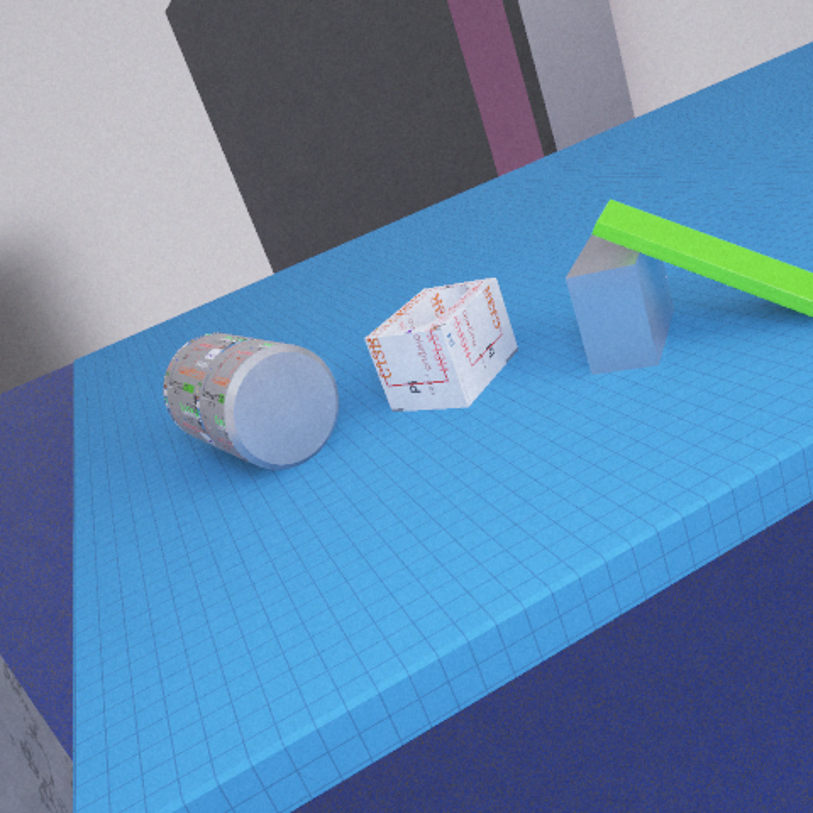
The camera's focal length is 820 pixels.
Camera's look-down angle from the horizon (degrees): 22
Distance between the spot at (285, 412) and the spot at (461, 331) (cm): 11.3
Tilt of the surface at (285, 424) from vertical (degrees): 0
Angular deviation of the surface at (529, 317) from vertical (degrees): 90
